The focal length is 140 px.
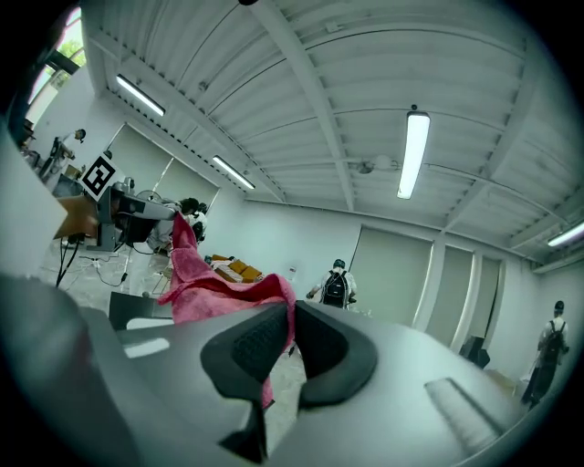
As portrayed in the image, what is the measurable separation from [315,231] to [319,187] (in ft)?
3.441

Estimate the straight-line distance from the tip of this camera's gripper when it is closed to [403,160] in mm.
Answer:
1687

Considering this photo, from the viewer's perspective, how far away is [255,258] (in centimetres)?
389.0

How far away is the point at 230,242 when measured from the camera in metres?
4.710

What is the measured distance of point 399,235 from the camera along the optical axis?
98.39 inches

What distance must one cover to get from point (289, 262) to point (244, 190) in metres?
3.222

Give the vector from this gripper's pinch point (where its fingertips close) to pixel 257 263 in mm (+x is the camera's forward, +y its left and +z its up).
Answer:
(3696, 957, -817)

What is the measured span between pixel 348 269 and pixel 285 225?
1994 mm

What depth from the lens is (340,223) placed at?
3096 millimetres

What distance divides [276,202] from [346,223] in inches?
85.18

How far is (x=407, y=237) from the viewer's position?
2403 mm

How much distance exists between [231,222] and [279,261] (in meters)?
2.594

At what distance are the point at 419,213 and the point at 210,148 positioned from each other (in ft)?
15.641

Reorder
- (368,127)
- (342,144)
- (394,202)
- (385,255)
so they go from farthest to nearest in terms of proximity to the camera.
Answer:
(385,255), (394,202), (342,144), (368,127)

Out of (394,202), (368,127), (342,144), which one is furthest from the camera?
(394,202)

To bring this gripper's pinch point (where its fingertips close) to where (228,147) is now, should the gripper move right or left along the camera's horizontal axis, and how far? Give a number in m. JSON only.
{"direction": "left", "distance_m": 1.189}

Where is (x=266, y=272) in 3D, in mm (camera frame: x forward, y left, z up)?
(3551, 660, -1056)

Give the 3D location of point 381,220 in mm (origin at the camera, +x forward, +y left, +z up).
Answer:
(2681, -1949, 264)

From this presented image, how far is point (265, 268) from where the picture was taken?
3.615 m

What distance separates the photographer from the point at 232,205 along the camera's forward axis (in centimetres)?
473.4

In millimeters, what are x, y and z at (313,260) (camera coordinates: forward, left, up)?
(3084, -491, -636)

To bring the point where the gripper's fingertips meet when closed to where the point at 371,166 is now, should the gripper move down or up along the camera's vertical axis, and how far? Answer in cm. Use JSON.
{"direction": "up", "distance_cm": 80.4}

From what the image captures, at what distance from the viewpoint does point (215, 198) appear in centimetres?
420.0

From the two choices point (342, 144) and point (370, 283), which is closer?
point (342, 144)

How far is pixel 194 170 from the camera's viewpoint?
3434mm

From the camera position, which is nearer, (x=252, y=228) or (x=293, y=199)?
(x=293, y=199)

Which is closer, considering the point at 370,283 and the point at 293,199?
the point at 370,283
